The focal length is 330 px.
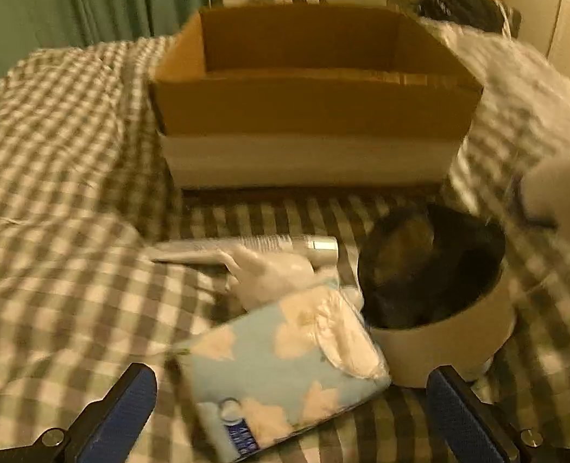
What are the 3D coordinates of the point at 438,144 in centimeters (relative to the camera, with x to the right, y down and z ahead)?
(11.0, -6.6, 22.0)

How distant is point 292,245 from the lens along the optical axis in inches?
8.24

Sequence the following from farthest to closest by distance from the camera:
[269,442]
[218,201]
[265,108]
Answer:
1. [218,201]
2. [265,108]
3. [269,442]

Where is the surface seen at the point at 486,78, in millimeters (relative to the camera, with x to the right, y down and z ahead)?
(251, -203, 337)

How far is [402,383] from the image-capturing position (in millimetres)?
130

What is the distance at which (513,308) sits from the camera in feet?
0.437

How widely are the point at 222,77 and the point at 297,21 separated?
19.2 centimetres

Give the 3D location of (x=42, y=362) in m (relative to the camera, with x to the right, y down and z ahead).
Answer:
(-0.104, 0.051, 0.106)

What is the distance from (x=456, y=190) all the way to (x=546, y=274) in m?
0.120

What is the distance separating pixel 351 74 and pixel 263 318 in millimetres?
146

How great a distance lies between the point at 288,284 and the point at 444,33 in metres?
0.510

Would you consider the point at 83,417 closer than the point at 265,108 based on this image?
Yes

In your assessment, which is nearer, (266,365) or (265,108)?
(266,365)

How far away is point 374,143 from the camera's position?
8.53 inches

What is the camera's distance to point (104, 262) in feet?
0.524

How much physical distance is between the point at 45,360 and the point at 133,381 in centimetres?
6.0

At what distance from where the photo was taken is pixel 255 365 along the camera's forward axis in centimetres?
11.9

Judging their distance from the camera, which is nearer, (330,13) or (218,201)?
(218,201)

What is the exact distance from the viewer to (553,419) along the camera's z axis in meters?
0.086

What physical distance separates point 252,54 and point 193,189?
0.612 ft

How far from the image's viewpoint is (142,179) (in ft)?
0.830

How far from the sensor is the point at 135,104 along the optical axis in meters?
0.337

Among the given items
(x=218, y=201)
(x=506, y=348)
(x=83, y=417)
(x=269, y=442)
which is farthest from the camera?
(x=218, y=201)
